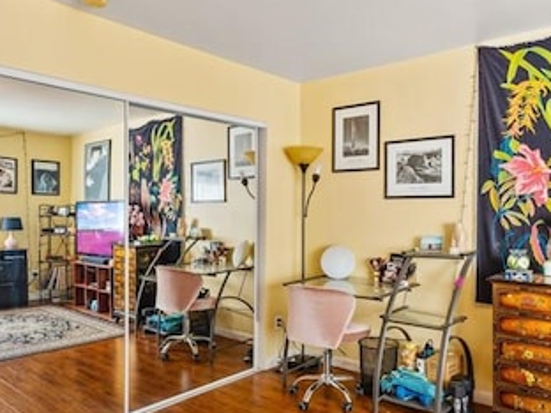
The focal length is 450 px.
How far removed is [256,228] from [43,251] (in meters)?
1.65

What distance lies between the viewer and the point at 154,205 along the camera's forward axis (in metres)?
3.43

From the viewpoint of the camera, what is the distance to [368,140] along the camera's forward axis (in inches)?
151

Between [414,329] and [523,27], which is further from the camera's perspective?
[414,329]

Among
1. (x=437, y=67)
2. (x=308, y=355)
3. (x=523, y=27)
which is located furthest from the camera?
(x=308, y=355)

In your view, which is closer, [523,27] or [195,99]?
[523,27]

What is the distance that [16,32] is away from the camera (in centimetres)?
256

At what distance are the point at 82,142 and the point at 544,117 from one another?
3.07 metres

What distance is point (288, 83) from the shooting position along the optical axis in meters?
4.26

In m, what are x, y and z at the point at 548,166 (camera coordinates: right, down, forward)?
(1.81, -0.26, 2.86)

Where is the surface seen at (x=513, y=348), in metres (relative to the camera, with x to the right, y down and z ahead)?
(1.45, 0.86, 2.64)

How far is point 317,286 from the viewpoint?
340 cm

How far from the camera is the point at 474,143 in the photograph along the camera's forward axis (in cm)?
322

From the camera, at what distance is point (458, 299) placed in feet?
10.0

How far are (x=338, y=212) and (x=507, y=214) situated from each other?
1.46 m

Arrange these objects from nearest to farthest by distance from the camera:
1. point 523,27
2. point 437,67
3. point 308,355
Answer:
point 523,27
point 437,67
point 308,355

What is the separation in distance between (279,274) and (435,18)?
2.48 meters

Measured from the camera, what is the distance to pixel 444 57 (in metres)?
3.38

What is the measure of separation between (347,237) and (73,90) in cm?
238

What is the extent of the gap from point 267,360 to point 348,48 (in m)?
2.74

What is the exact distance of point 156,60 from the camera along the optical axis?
3.21 meters

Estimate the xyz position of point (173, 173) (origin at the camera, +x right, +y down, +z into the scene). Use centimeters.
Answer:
(-75, -25, 352)

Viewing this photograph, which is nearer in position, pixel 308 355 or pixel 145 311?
pixel 145 311
